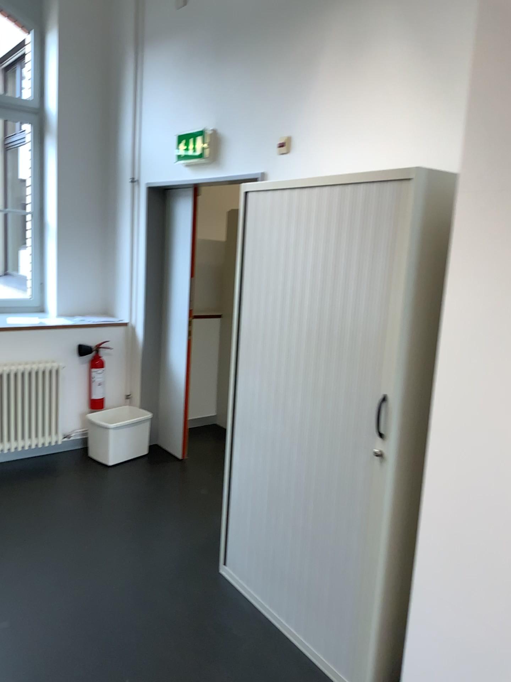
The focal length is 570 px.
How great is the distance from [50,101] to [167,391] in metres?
2.39

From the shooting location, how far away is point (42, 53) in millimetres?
4328

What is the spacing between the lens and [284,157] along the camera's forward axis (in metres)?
2.97

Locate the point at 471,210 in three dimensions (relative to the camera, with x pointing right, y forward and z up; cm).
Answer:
(62, 162, 35)

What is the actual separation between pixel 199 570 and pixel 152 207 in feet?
8.52

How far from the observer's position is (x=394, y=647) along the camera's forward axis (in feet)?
6.80

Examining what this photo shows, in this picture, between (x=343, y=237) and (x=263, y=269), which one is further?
(x=263, y=269)

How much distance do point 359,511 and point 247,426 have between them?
2.45 ft

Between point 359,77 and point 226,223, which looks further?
point 226,223

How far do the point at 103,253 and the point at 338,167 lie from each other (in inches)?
103

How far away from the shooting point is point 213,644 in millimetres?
2312

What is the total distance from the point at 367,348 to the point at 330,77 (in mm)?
1471

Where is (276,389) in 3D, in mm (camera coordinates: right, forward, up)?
(94, 2393, -234)

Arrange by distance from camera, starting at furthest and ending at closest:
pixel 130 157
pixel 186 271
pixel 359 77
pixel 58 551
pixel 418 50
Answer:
pixel 130 157 > pixel 186 271 > pixel 58 551 > pixel 359 77 > pixel 418 50

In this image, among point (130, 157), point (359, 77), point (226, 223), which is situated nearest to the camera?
point (359, 77)

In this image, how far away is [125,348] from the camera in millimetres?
4473

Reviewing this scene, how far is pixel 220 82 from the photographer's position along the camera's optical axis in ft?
11.1

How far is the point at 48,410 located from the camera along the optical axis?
4.04m

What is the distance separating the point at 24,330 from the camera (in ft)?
13.1

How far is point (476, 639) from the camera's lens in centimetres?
167

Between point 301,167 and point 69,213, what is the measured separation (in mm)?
2357

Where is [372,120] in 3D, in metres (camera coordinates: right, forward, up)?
(0.52, 2.50, 0.94)

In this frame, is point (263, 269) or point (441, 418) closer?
point (441, 418)
